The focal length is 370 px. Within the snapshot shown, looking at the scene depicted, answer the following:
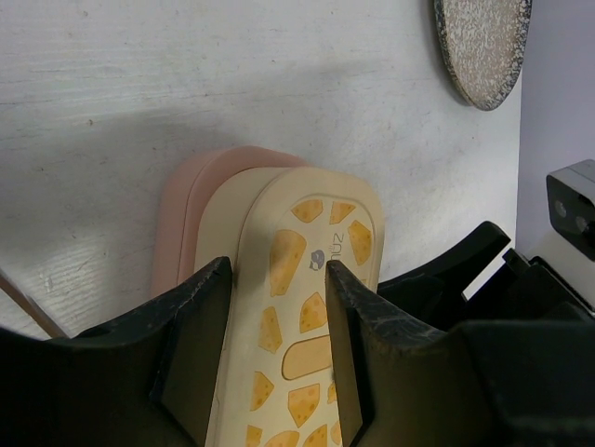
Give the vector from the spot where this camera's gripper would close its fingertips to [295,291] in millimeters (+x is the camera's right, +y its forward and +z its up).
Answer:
(8, 25, -14)

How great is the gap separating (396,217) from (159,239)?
0.882 ft

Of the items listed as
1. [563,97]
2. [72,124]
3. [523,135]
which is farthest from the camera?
[523,135]

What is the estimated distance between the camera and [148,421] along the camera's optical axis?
0.071 m

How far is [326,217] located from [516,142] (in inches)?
23.41

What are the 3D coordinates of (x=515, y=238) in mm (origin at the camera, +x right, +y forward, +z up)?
(433, 696, -23)

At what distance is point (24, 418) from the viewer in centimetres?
4.2

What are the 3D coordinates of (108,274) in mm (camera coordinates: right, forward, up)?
(-105, 209, -27)

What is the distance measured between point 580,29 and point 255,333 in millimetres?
718

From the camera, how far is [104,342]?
0.065 metres

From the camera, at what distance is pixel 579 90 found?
23.28 inches

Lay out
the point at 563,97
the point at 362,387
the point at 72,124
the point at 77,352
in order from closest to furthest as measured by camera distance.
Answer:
the point at 77,352 → the point at 362,387 → the point at 72,124 → the point at 563,97

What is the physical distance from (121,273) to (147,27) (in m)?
0.141

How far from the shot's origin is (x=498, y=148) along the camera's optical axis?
574 millimetres

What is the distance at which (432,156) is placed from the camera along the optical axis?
17.22 inches

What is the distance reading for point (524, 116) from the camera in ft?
2.151

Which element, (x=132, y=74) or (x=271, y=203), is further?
(x=132, y=74)

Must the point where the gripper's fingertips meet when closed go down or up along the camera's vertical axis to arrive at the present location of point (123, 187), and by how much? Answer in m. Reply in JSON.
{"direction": "up", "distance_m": 0.039}

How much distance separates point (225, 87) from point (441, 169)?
0.317m

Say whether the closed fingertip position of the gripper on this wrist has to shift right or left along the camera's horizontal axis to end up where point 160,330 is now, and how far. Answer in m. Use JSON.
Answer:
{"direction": "left", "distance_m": 0.022}

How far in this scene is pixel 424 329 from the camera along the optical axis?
0.257 feet

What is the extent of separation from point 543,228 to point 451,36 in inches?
18.60

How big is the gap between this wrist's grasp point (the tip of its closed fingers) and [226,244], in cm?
2.9

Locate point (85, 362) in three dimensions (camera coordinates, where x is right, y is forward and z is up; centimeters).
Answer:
(-2.7, 4.7, -1.8)

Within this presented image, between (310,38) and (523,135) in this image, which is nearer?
(310,38)

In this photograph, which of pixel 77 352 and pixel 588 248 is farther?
pixel 588 248

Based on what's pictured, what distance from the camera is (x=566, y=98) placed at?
23.86 inches
